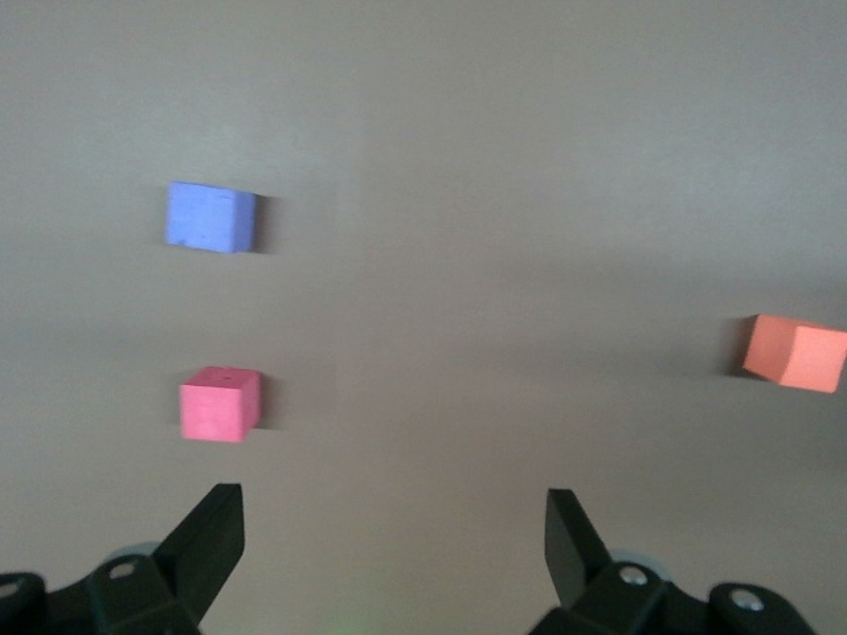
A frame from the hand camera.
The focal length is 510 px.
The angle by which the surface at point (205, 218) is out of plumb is 89 degrees.
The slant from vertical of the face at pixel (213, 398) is 89 degrees.
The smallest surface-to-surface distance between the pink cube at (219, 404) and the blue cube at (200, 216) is 129 mm.
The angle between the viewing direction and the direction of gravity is 12 degrees.
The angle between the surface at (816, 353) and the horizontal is 3 degrees.
